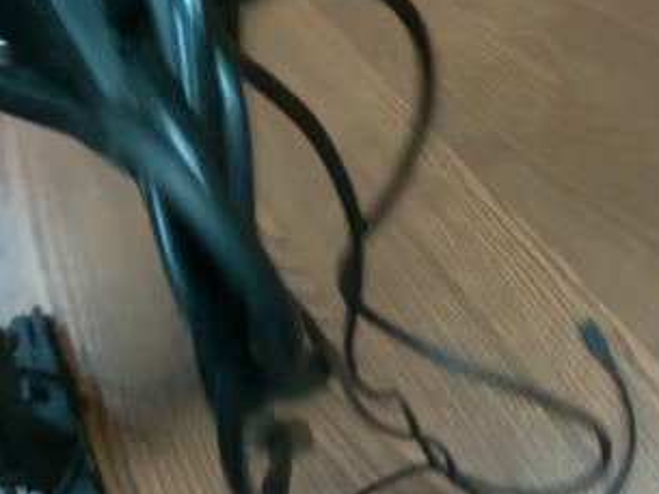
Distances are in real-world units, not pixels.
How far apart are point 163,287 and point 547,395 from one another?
32.5 centimetres

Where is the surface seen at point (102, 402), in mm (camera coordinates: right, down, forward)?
(-174, 121, 549)

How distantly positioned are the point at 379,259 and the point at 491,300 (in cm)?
9.7

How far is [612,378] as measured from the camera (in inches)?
17.69

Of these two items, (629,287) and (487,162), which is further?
(487,162)

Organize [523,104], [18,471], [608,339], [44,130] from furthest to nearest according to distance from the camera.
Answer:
[44,130] → [523,104] → [608,339] → [18,471]

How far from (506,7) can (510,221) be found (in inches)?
10.50

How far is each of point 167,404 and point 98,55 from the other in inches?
17.42

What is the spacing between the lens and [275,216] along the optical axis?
0.615m

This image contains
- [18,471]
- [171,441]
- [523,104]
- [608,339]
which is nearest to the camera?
[18,471]

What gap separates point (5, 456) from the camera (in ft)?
1.360

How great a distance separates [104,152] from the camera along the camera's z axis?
133 millimetres

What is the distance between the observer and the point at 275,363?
4.23 inches

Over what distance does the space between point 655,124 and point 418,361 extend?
282mm

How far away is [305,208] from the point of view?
61.1 centimetres

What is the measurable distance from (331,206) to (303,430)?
0.201 m

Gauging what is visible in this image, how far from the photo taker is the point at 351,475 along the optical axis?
0.461 m

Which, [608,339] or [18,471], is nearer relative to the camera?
[18,471]

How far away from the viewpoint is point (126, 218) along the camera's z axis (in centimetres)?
66.3

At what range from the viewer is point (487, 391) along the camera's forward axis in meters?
0.468

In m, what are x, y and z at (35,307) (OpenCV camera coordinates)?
(-0.252, 0.053, 0.620)

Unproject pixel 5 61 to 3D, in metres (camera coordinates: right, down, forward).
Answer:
(-0.073, -0.042, 0.165)

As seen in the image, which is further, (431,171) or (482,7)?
(482,7)
